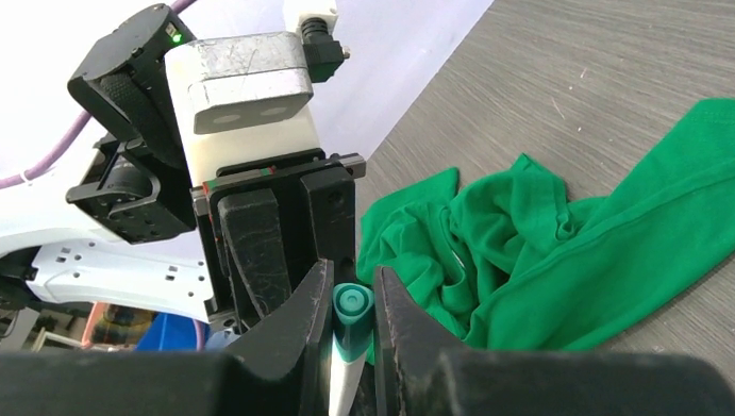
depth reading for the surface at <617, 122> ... 15.2in.
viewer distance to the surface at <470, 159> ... 20.3in.
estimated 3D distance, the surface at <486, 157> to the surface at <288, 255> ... 13.2in.
